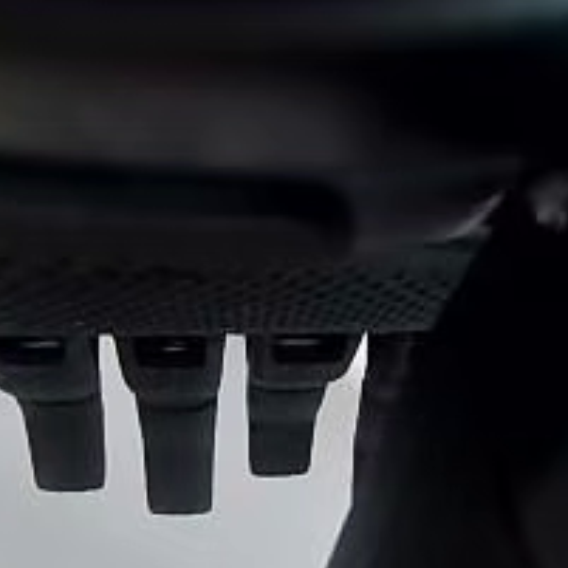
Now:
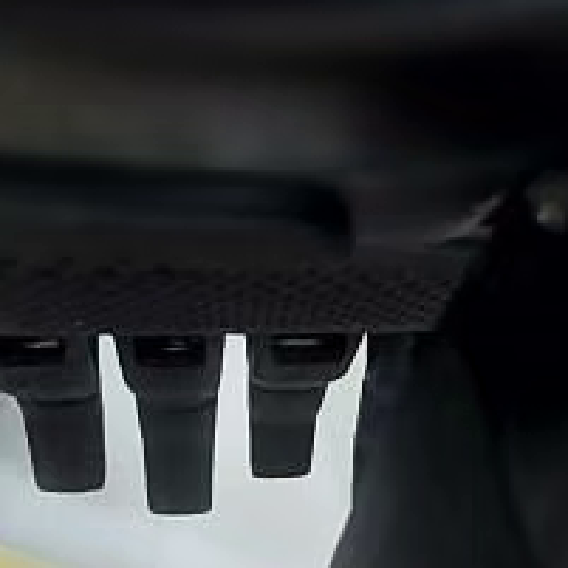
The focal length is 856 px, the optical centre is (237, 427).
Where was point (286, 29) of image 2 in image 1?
on the gripper
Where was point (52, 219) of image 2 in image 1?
on the gripper
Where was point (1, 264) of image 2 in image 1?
on the gripper
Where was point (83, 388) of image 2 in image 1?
on the gripper
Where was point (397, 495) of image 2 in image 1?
on the gripper
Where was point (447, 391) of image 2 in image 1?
on the gripper
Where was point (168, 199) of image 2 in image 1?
on the gripper
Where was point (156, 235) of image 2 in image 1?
on the gripper
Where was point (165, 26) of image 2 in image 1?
on the gripper
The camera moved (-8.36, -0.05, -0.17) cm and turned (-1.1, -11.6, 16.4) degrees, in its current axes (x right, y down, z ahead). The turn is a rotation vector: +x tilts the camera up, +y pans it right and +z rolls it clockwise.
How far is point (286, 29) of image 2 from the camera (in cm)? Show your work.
In image 1: it moves with the camera, so can't triangulate
Depth ≈ 5.1 cm
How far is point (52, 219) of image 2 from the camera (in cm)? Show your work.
In image 1: it moves with the camera, so can't triangulate
Depth ≈ 6.4 cm
